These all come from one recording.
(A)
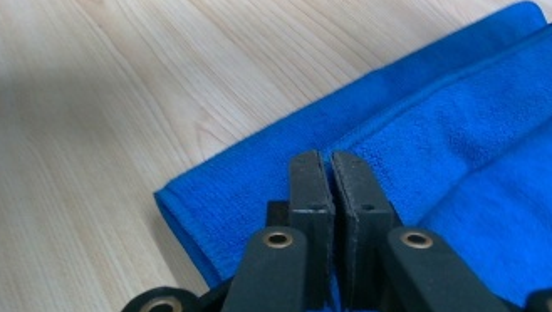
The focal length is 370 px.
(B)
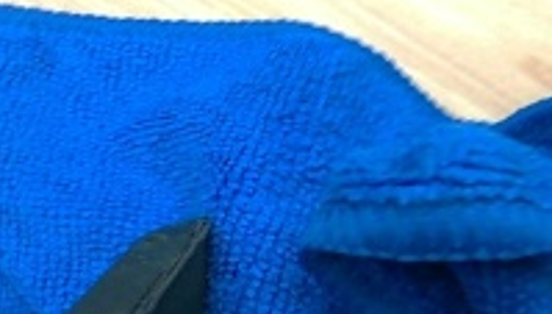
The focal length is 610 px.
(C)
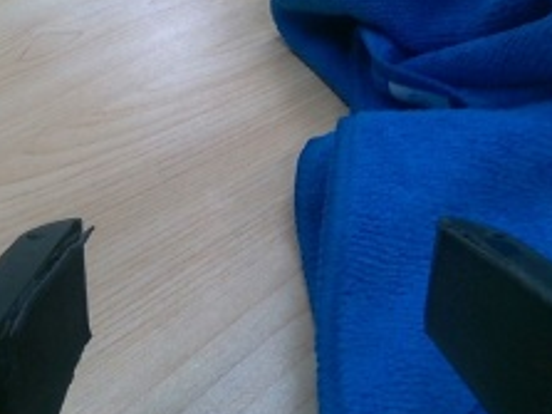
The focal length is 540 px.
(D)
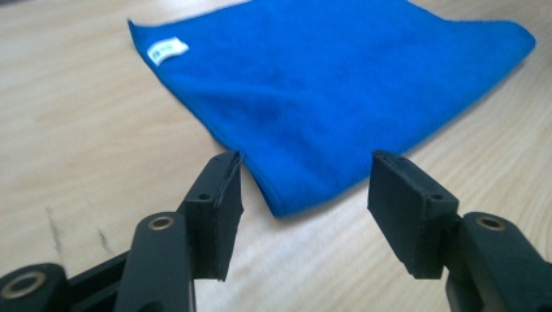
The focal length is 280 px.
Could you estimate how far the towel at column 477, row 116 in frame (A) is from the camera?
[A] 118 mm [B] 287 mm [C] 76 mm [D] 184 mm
[D]
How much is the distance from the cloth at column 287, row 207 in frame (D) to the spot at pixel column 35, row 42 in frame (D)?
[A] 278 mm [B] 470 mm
[A]
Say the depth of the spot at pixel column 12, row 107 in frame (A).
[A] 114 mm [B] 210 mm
[B]
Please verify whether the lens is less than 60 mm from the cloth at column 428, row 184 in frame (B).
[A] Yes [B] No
[B]
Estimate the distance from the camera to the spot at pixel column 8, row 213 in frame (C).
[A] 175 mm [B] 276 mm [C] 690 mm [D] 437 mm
[A]
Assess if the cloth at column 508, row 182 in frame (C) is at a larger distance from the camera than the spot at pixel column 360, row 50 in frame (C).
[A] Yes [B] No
[B]
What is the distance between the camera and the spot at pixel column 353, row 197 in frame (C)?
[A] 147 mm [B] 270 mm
[A]
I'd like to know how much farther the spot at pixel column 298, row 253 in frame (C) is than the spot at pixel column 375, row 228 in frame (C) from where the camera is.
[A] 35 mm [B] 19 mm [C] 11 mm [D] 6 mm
[A]
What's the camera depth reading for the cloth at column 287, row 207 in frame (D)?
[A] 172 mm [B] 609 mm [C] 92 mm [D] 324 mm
[A]
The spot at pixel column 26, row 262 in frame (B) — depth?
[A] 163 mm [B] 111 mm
[B]
